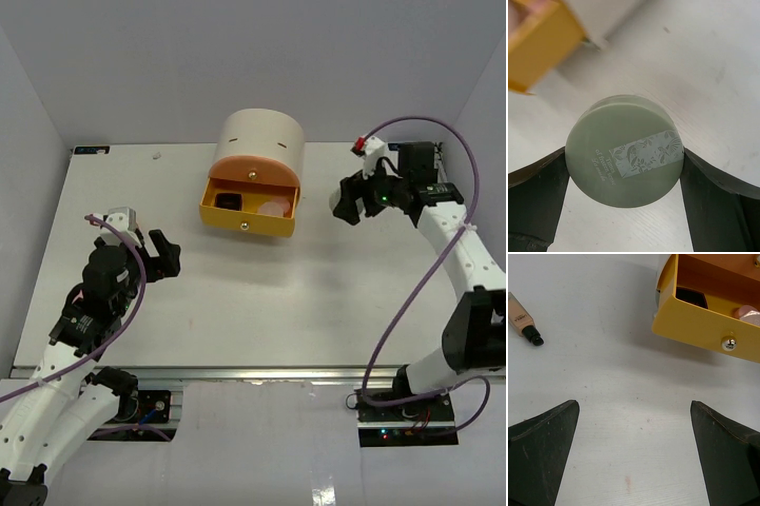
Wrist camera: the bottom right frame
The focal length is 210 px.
<question>So if I just push forward from here, do I pass within 5 cm of the black compact near (692,297)?</question>
<answer>no</answer>
<question>The gripper must shift which way to line up with the tan tube near (518,318), left or right? Tell me briefly.</question>
<answer>Looks like left.</answer>
<question>How much does the wrist need to advance for the fingertips to be even with the pink compact near (752,316), in cm? A rough figure will do. Tell me briefly.</question>
<answer>About 21 cm along the axis.</answer>
<question>Is the black compact near (692,297) beyond where the jaws end up after a 10 cm advance along their pointing direction?</question>
<answer>yes</answer>
<question>I need to line up with the pink compact near (752,316). How far sideways, in cm? A rough figure will do. Tell me briefly.</question>
<answer>Something like 19 cm right.</answer>
